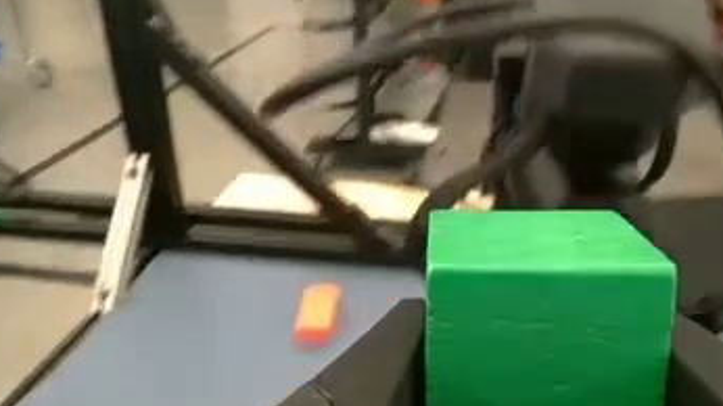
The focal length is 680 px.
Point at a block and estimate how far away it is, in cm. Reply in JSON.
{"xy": [548, 279], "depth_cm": 8.1}
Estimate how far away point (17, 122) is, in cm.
301.2
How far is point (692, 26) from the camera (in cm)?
21.0
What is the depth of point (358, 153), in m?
2.66
